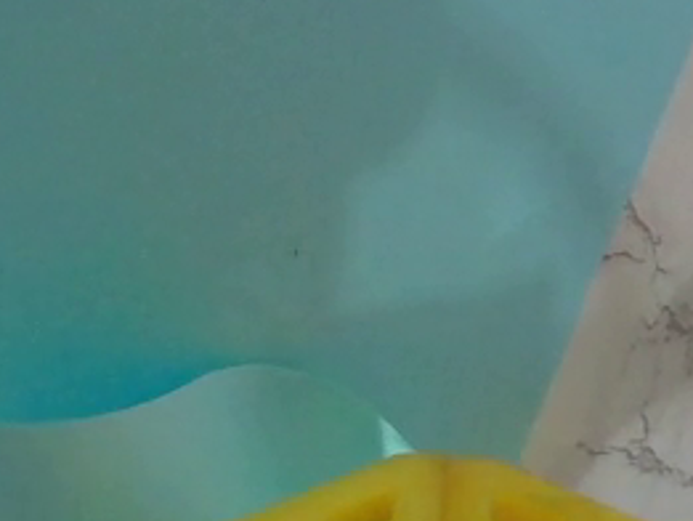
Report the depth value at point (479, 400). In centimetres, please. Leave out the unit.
12.8
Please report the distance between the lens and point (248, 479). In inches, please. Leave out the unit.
4.0
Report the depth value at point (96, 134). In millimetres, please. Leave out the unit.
81
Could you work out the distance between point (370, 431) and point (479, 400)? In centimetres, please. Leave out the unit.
1.9
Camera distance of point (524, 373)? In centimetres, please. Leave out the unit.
13.2
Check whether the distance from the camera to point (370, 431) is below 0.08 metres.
no
